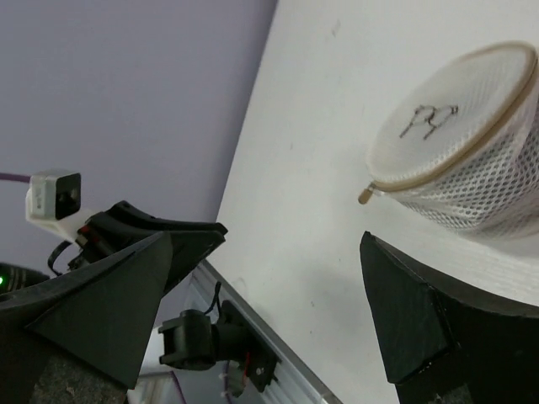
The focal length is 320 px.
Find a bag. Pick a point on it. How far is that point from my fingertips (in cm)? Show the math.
Where the fingertips would meet: pixel (271, 251), depth ≈ 14.9 cm
Bag: pixel (453, 155), depth ≈ 22.8 cm
Forward = object depth - fingertip depth = 22.8 - 14.9 = 7.9 cm
Right of the fingertips ≈ 12.8 cm
Down from the fingertips ≈ -6.0 cm
Total distance = √(forward² + right² + down²) = √(7.9² + 12.8² + (-6.0)²) = 16.2 cm
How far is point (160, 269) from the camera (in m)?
0.131
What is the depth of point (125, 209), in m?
0.339
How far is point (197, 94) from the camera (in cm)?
73.0
